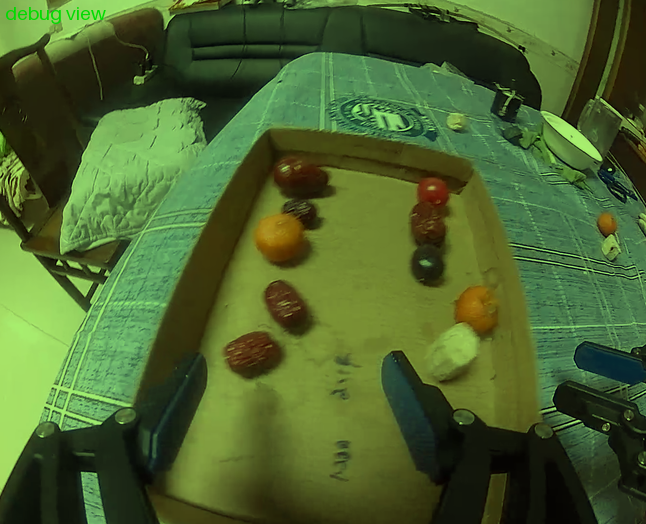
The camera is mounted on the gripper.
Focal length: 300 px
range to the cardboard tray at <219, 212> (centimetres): 19
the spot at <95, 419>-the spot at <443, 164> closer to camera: spot at <95, 419>
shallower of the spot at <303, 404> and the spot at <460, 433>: spot at <460, 433>
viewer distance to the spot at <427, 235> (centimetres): 21
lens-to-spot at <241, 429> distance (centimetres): 13
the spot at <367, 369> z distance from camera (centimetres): 16
